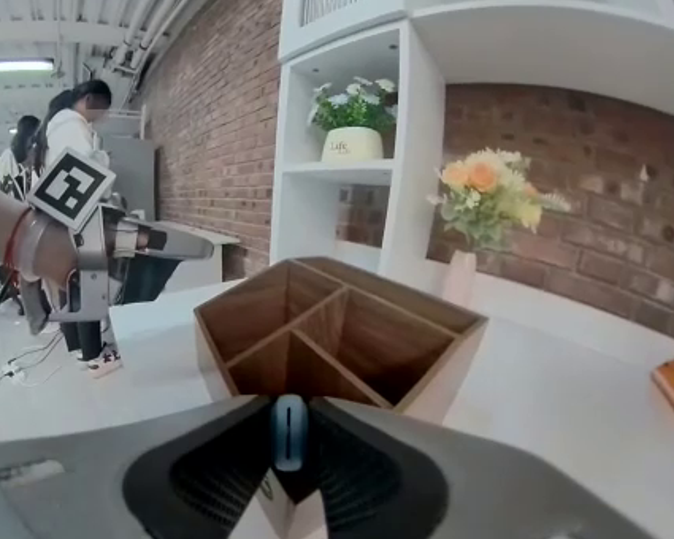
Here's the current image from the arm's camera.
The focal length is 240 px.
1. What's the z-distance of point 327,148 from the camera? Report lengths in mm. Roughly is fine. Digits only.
465
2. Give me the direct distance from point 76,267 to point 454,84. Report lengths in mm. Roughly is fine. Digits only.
805
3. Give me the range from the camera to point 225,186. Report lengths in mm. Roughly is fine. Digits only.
1162
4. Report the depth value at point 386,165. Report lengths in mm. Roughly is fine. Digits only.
360
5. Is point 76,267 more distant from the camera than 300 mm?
No.
